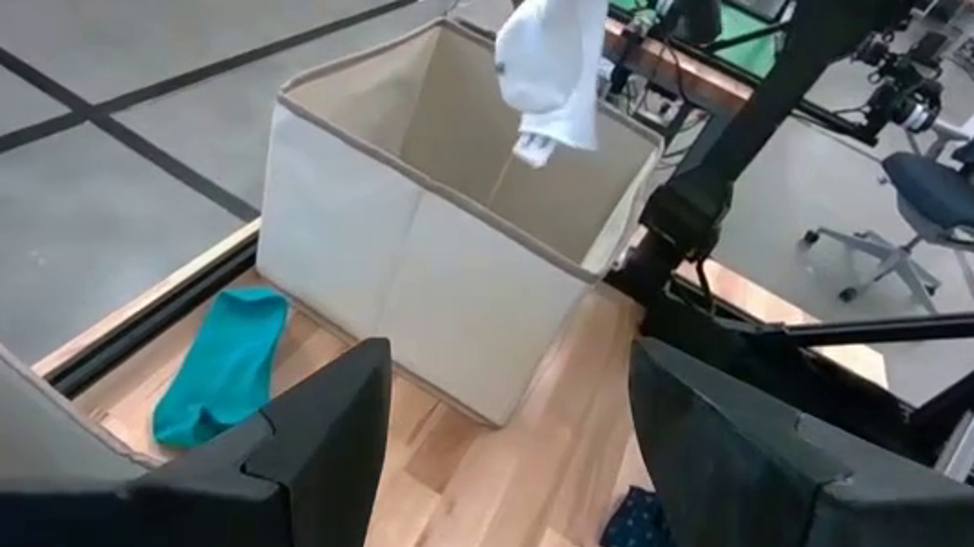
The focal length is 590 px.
<question>By how much should the gripper move forward to bring its tips level with the white sock at <549, 44>? [cm] Answer in JSON.</question>
<answer>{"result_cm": 38.5}</answer>
<question>Find how much the white sock at <549, 44> is above or below the end effector axis, per the wrist camera. [cm] Answer in JSON. Use signs: + is up.</question>
<answer>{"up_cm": 6.1}</answer>
<question>Is the white sock at <549, 44> left or right of the gripper, and by how much? [cm] Answer in JSON. Positive means left.</question>
<answer>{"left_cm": -5.4}</answer>
